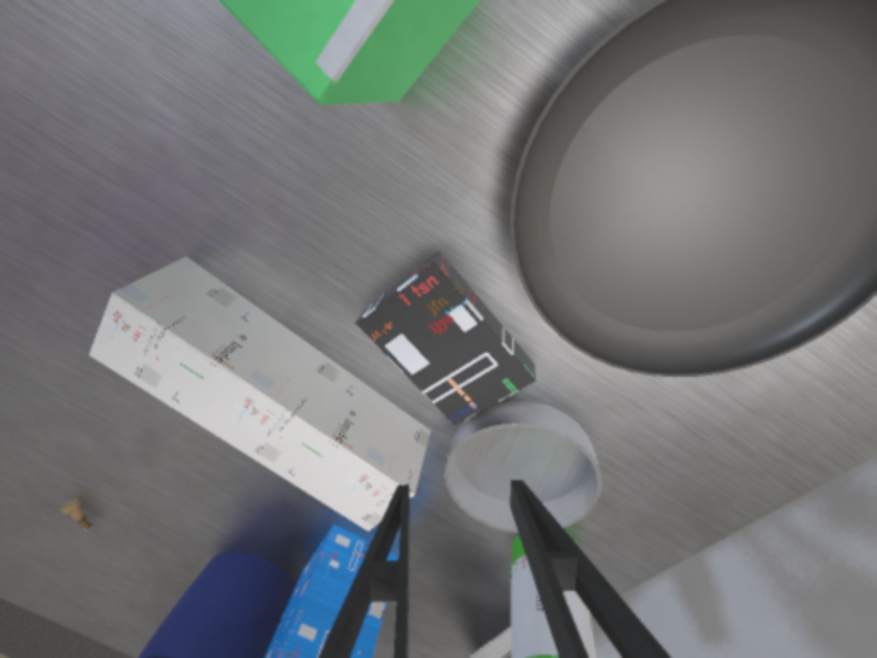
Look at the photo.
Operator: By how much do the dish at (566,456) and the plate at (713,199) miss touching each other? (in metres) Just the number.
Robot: 0.039
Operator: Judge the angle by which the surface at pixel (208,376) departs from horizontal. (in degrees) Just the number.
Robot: 0
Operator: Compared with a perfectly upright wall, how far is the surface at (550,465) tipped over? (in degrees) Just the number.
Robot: 90
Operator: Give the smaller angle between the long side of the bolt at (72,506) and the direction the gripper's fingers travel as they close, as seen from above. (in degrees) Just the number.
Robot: 80
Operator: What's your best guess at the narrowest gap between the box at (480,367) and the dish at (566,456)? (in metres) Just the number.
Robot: 0.006
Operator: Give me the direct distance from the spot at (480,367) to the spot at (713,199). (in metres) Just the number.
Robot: 0.109
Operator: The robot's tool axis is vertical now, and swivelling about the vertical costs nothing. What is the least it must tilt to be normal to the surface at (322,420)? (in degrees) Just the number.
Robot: 89
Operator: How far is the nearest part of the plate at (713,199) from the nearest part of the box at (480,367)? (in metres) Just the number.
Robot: 0.020
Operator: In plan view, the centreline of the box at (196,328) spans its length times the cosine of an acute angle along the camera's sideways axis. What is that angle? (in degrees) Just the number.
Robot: 38
